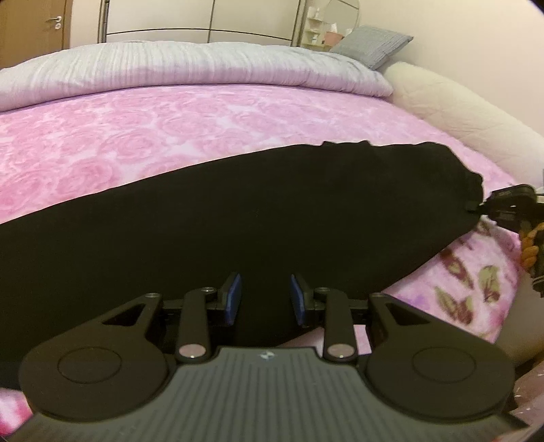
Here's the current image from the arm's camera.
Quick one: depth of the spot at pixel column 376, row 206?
approx. 26 cm
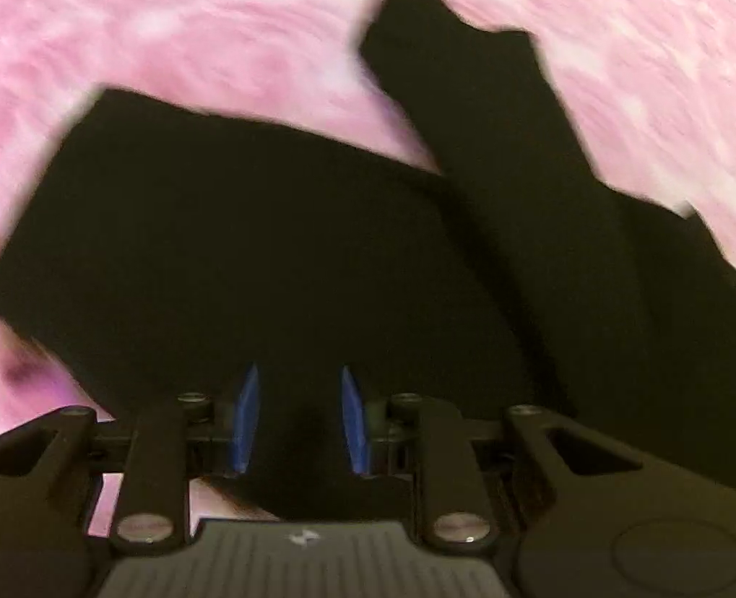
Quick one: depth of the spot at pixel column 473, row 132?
approx. 25 cm
